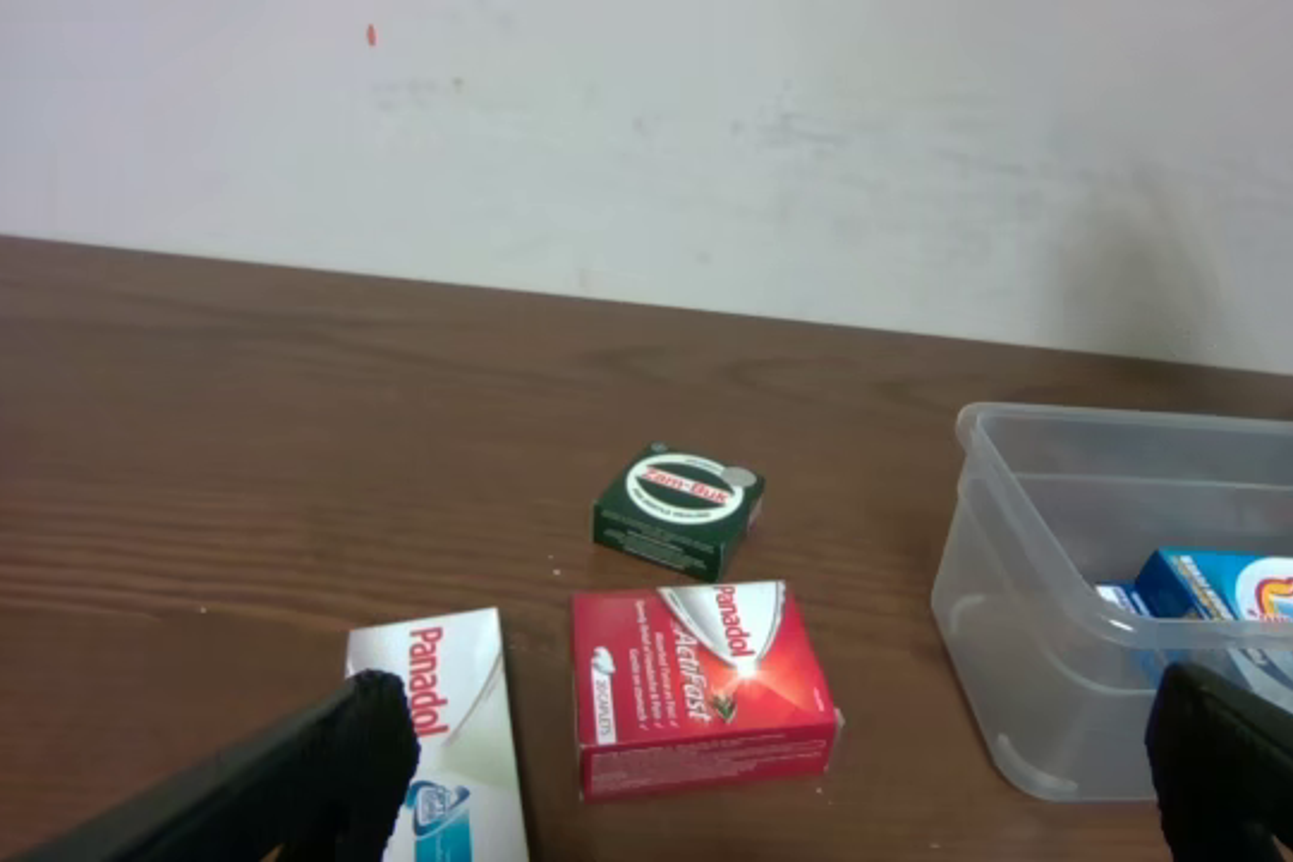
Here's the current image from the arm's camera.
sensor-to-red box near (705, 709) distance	26.1 cm
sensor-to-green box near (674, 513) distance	35.7 cm
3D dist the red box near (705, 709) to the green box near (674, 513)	11.3 cm
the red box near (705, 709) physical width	8.5 cm
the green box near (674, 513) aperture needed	6.8 cm
